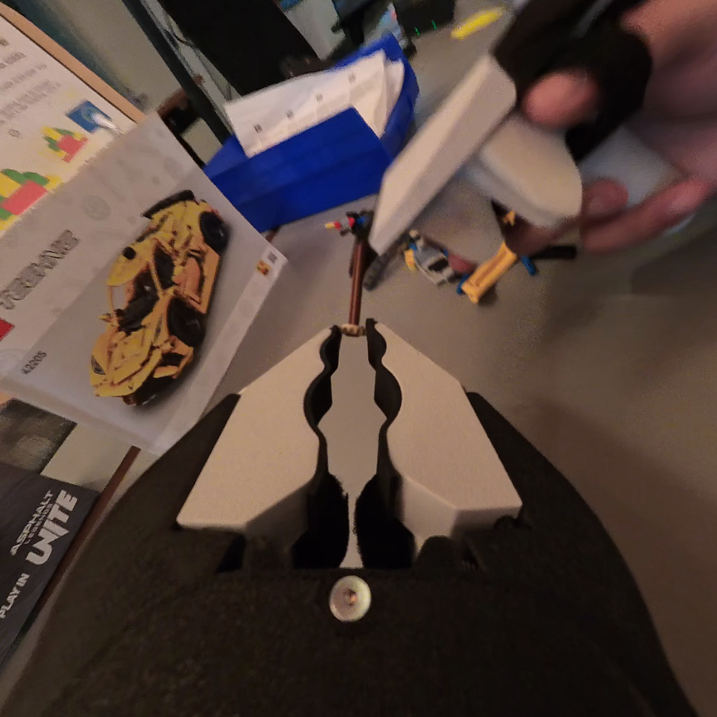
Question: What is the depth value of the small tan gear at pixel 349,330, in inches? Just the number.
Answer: 5.6

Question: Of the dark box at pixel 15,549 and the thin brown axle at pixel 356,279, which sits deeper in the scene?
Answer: dark box

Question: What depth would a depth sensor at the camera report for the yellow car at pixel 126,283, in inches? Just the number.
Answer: 11.6

